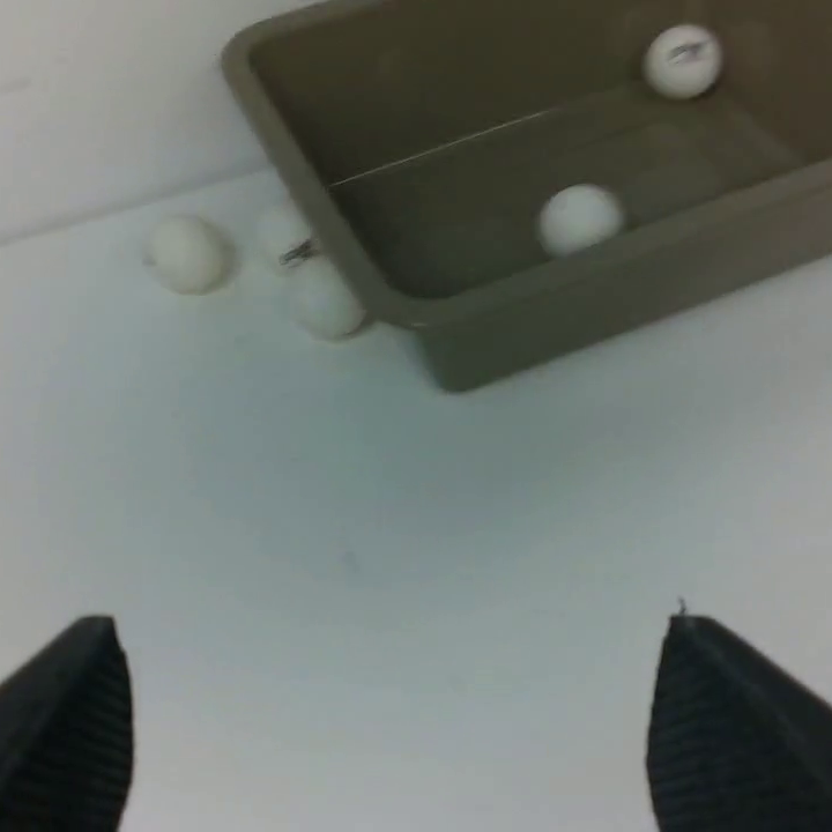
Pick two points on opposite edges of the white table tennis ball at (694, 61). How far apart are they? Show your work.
Actual size ≈ 4.3 cm
Edges: (645, 61), (722, 61)
Apparent size = 722 - 645 = 77 px
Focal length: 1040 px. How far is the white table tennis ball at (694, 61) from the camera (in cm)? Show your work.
Distance from the camera = focal length · actual size / apparent size = 1040 · 4.3 / 77 = 58.1 cm
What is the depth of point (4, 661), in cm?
41.1
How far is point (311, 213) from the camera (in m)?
0.440
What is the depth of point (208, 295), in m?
0.556
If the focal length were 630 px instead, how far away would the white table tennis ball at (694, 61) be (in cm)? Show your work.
Distance from the camera = focal length · actual size / apparent size = 630 · 4.3 / 77 = 35.2 cm
